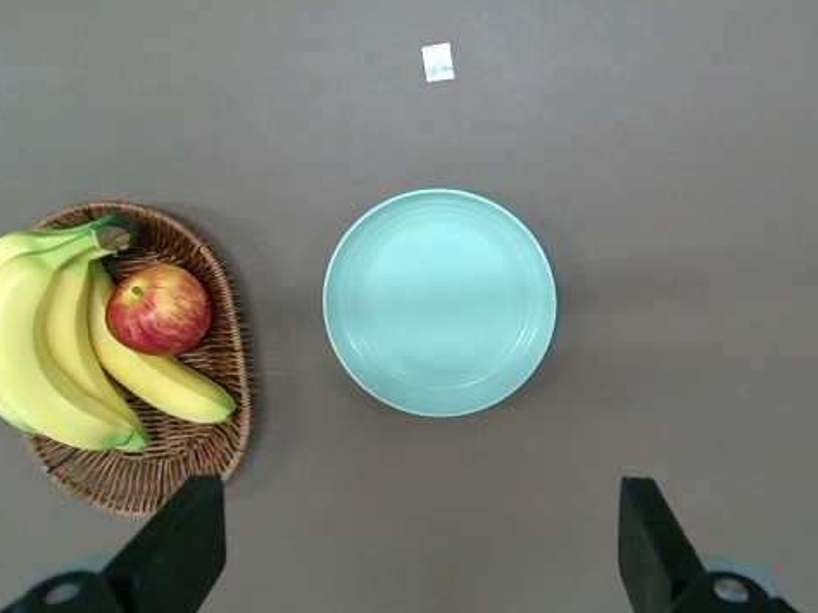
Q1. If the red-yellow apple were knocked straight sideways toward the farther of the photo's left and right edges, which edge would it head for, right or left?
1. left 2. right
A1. 2.

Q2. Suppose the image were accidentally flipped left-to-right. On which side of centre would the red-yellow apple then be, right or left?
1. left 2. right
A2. 2.

